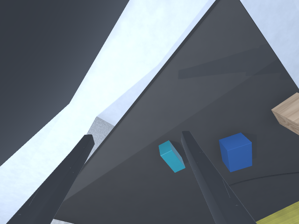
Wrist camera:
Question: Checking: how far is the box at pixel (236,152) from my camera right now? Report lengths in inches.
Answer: 12.6

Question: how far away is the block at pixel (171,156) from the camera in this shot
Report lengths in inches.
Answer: 12.5

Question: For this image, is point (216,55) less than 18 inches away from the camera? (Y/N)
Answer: Y

